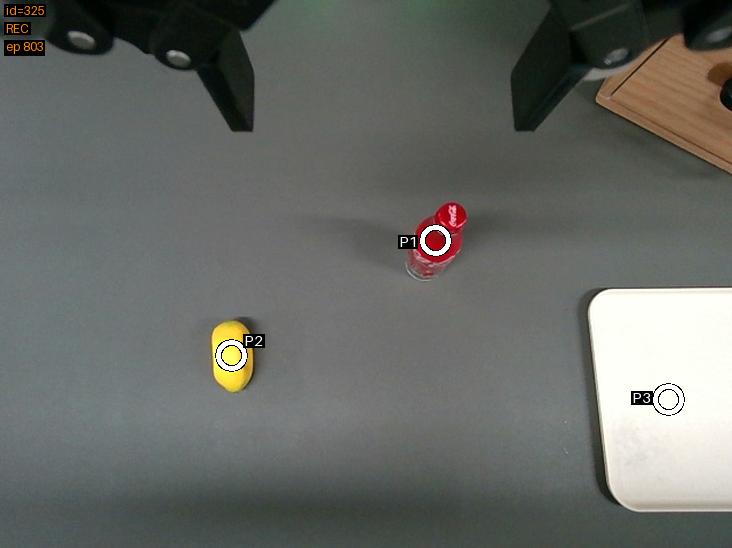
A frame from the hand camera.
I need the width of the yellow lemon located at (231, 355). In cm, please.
5.3 cm
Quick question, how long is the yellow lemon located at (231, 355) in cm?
8.7 cm
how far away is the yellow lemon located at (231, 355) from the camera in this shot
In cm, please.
52.3 cm
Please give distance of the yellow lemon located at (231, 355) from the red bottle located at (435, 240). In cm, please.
27.5 cm
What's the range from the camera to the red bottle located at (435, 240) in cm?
45.0 cm
